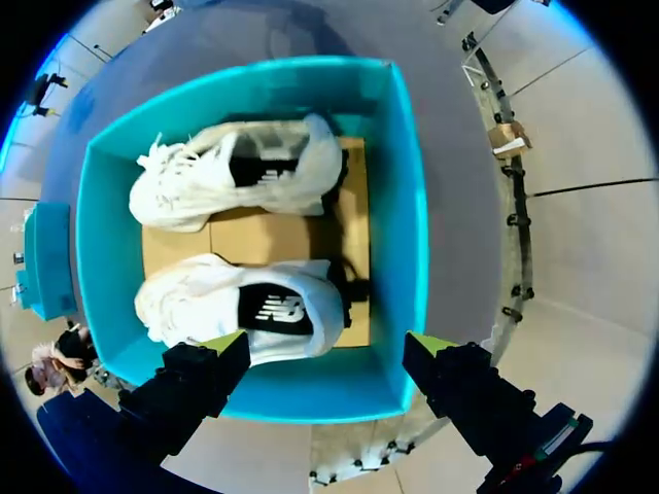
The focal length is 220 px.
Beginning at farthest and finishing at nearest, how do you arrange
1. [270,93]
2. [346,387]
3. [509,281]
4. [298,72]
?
[509,281], [346,387], [270,93], [298,72]

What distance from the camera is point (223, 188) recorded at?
0.162 metres

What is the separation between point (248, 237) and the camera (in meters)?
0.267

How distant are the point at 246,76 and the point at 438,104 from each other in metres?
0.298

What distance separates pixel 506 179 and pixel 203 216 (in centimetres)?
164.4

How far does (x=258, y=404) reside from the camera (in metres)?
0.158

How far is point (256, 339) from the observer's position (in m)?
0.208

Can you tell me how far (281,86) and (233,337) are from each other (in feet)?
0.652

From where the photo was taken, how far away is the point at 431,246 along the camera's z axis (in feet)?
0.908

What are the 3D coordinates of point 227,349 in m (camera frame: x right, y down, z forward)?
(-0.043, 0.042, 0.080)

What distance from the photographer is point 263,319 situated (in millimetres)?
225

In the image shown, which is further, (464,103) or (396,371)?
(464,103)

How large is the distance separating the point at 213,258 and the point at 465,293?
0.364 m

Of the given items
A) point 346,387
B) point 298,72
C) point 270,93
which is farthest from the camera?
point 346,387

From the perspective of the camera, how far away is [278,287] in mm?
230

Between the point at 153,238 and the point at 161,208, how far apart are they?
4.64 inches

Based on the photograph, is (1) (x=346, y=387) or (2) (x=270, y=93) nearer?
(2) (x=270, y=93)

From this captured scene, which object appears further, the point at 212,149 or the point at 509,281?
the point at 509,281

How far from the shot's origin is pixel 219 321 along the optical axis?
0.158 meters

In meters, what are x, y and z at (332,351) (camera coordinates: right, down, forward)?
(0.006, 0.132, 0.268)

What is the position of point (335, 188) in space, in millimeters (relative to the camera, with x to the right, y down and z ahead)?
(9, -78, 262)

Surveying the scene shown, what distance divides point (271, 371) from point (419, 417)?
61.68 inches

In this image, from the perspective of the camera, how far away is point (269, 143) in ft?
0.655
